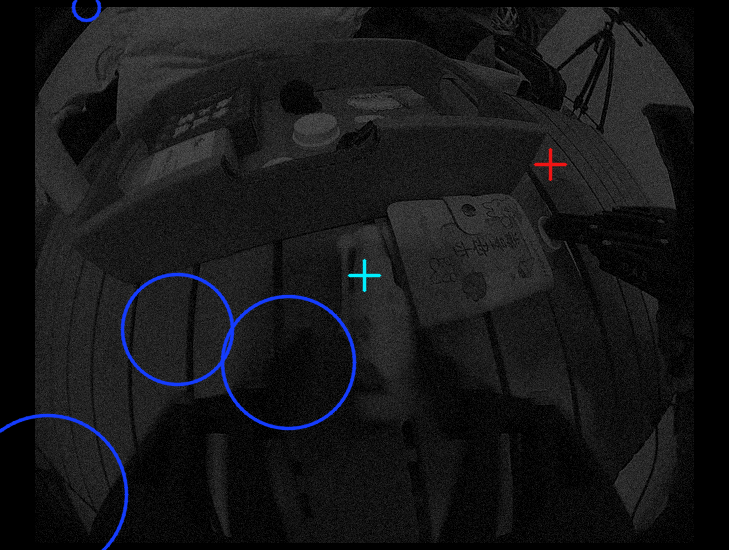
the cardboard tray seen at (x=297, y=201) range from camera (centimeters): 12.8
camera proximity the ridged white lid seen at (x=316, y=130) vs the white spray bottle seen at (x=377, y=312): white spray bottle
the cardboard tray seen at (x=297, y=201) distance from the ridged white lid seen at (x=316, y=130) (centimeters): 9.4
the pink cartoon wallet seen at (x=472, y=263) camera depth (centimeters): 13.4
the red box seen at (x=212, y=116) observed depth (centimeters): 17.0
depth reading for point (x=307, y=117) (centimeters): 18.9
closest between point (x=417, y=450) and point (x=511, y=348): point (x=417, y=450)
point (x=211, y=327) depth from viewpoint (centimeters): 12.9
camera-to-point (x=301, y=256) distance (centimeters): 15.1
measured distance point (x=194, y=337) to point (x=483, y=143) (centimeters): 20.7
